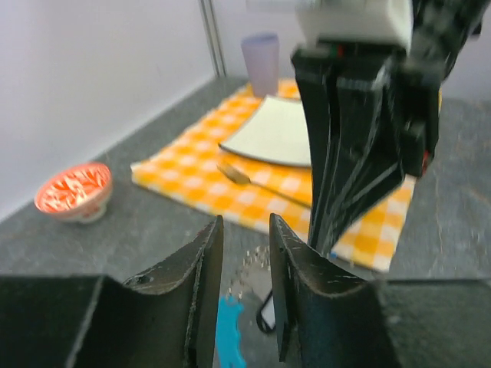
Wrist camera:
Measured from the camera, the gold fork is 50.2cm away.
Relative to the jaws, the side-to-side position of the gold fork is 2.4cm to the left.
